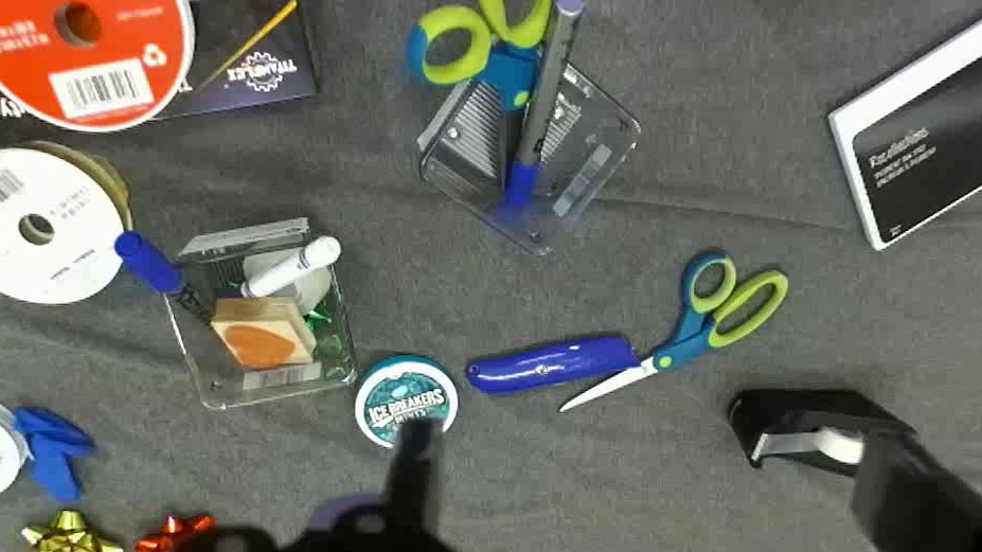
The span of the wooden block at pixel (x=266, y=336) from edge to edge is 6 cm.
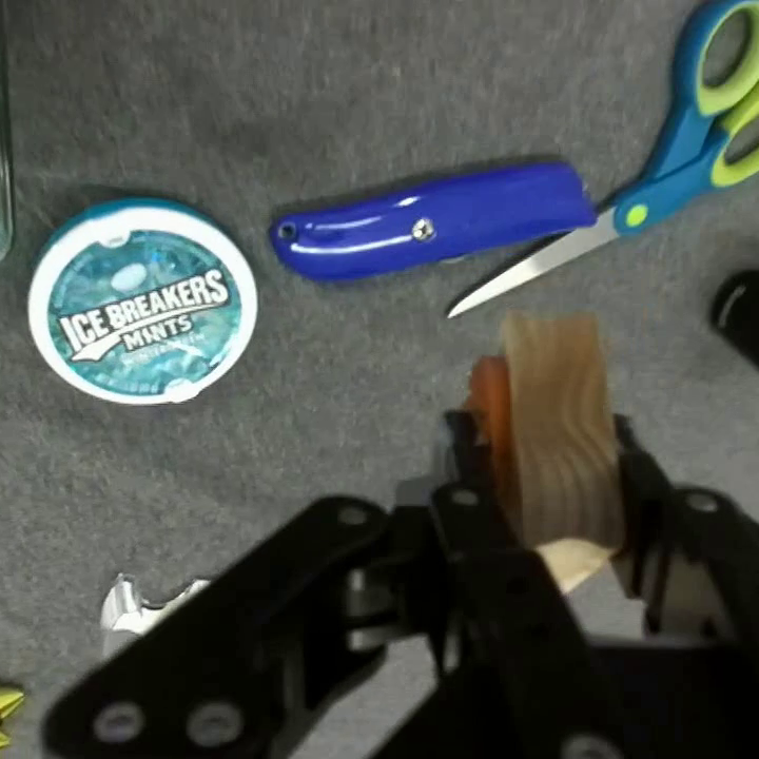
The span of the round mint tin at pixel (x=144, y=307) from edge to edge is 8 cm.
